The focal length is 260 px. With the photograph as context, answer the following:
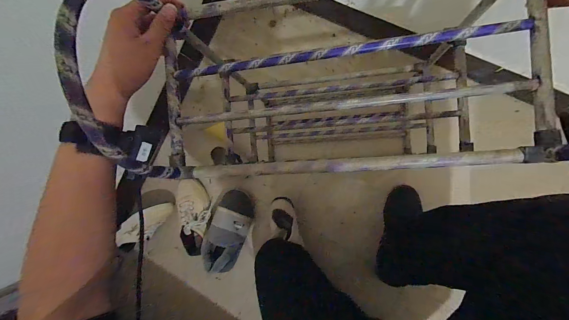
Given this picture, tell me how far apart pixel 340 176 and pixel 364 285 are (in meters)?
0.324

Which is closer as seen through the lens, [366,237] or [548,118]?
[548,118]

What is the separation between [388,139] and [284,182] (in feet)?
1.137

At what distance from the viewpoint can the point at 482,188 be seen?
0.706 metres

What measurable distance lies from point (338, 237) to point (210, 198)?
0.431m

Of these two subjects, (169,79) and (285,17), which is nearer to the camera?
(169,79)

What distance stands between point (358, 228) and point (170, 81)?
0.665m

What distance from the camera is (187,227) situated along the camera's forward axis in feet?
2.599

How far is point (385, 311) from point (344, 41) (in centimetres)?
79.4

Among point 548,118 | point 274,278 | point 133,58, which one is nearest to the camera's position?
point 548,118

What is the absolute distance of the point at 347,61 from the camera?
2.682 feet

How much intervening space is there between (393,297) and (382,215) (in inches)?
8.69

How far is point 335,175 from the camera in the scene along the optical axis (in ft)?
2.688

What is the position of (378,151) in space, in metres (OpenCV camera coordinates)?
(0.289, -0.027, 0.803)

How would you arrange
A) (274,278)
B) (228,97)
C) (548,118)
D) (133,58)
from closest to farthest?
(548,118) < (133,58) < (228,97) < (274,278)

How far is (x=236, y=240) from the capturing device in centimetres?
79.5

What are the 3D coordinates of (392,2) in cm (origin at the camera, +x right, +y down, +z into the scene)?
(26.3, -38.4, 63.4)

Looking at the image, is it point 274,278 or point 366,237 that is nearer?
point 274,278

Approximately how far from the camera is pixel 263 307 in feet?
2.136

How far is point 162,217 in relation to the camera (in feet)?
2.720

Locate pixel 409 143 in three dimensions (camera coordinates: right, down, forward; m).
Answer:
(0.367, -0.048, 0.762)

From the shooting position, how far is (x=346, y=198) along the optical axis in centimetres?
81.1

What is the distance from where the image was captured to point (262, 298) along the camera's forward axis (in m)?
0.662
